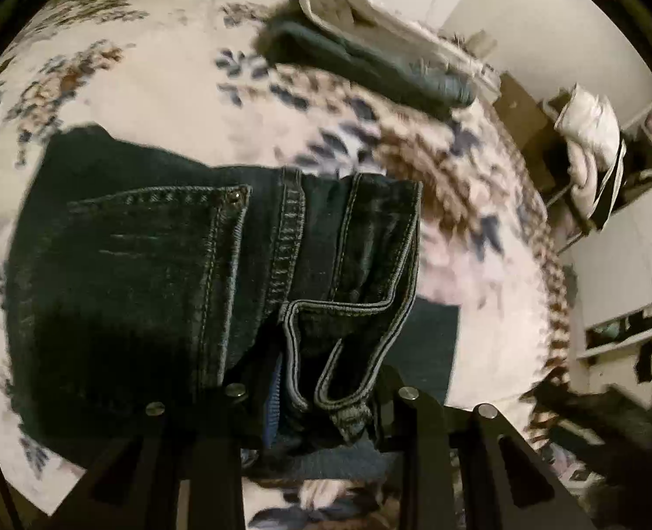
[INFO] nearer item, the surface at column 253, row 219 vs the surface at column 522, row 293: the surface at column 253, row 219
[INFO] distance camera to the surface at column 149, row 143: 135 mm
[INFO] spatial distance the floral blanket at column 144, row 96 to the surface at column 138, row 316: 177 mm
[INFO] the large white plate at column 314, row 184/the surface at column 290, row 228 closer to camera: not in this picture
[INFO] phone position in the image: phone not found
